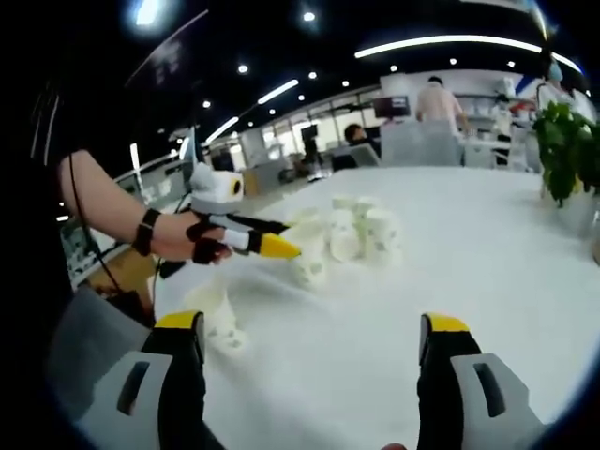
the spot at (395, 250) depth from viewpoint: 29.5 centimeters
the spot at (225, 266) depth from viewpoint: 43.3 centimeters
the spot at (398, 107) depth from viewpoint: 235.1 centimeters
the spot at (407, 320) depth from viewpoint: 19.9 centimeters
